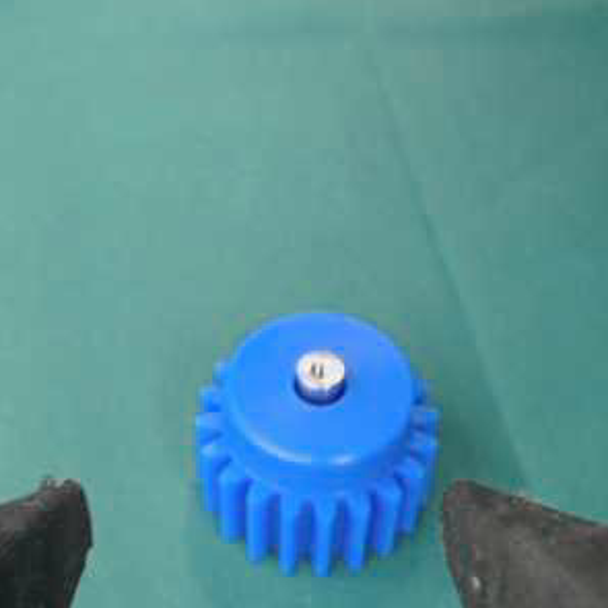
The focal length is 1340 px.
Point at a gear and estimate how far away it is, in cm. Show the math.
Position in the image: (318, 444)
Edge pixels: (315, 314), (315, 573)
Size in pixels = 573 - 314 = 259 px
Actual size ≈ 6.9 cm
Distance = focal length × actual size / size in pixels = 1340 × 6.9 / 259 = 35.7 cm
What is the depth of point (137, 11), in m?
0.49
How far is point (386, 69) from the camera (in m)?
0.47
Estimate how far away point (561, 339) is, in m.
0.41
